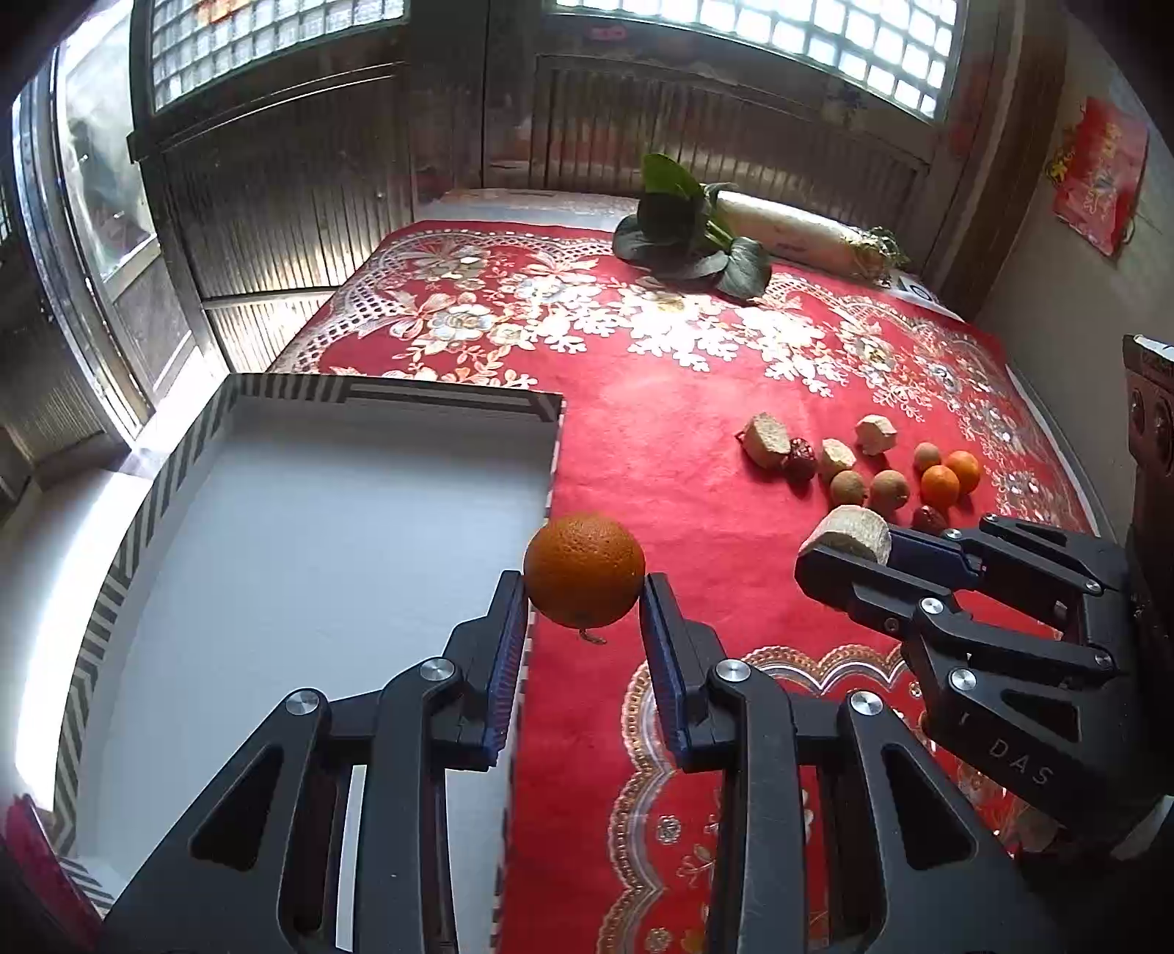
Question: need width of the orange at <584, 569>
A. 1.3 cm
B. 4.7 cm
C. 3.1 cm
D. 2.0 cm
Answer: C

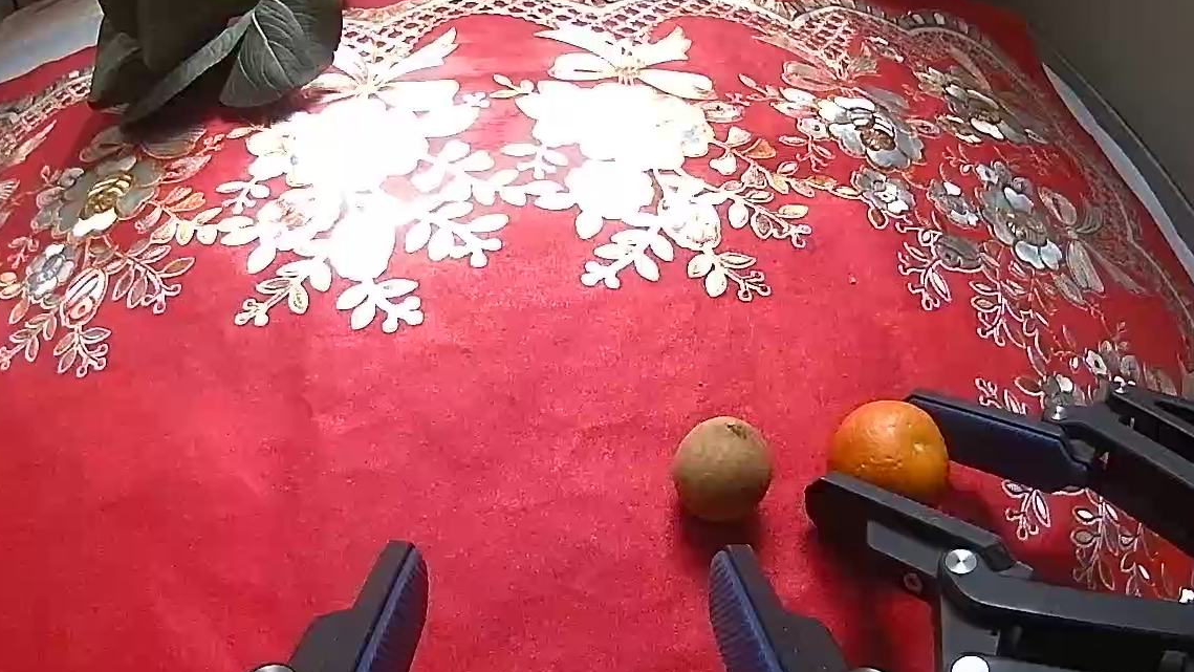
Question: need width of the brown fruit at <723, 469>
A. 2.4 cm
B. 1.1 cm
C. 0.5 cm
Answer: A

